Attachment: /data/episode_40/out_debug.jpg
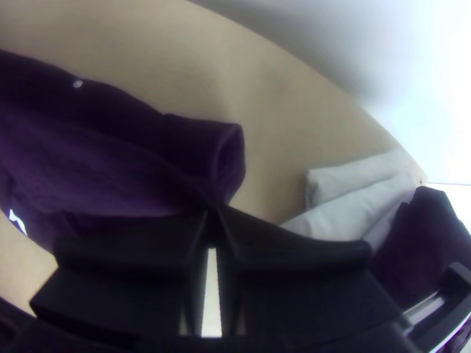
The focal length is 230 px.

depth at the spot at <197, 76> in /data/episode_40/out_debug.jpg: 206 mm
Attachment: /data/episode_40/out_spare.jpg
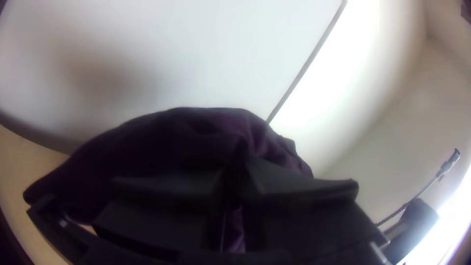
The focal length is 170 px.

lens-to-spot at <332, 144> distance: 883 mm
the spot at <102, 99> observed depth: 367 mm
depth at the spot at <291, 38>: 398 mm
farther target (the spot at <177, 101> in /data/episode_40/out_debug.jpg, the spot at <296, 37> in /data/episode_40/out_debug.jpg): the spot at <296, 37> in /data/episode_40/out_debug.jpg
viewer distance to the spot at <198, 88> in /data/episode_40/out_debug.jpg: 207 mm
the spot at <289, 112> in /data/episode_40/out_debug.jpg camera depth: 225 mm
